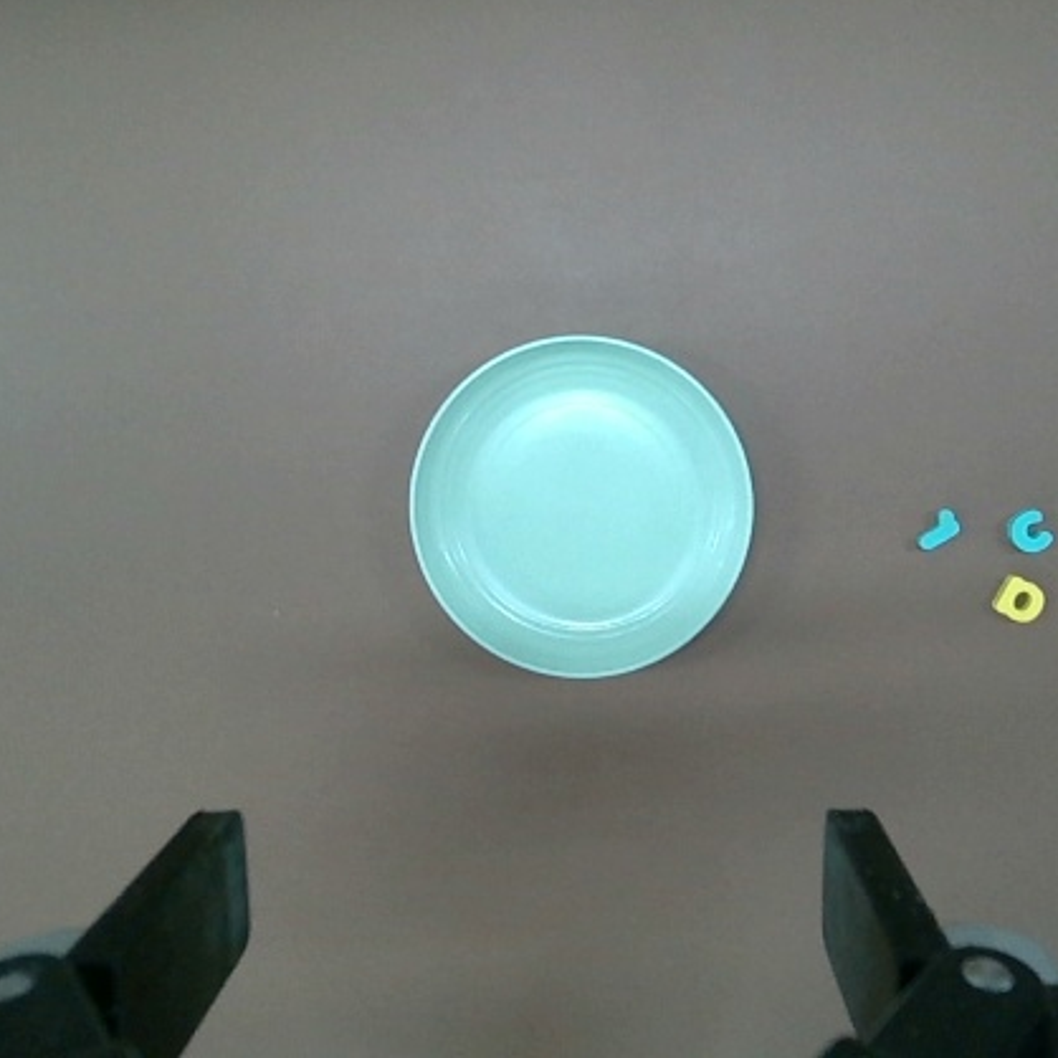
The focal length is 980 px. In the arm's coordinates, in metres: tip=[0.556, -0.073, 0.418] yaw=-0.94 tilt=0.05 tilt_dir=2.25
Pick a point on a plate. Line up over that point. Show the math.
Plate: at (583, 502)
Spot straight below the gripper: (616, 503)
Error right in the picture ≈ -0.019 m
Error up in the picture ≈ 0.001 m
Picture right, in the arm's axes = (cos(yaw), sin(yaw)) = (cos(-0.94), sin(-0.94)) = (0.590, -0.808)
Picture up, in the arm's axes = (-sin(yaw), cos(yaw)) = (0.808, 0.590)
Move = error right × picture right + error up × picture up = -0.019 × (0.590, -0.808) + 0.001 × (0.808, 0.590) = (-0.010, 0.016) m
New position = tip + move = (0.556, -0.073) + (-0.010, 0.016) = (0.546, -0.057) m
Length of the move = √((-0.010)² + 0.016²) = 0.019 m
Lined up before the move (within 0.02 m)? 0.019 < 0.02, so yes
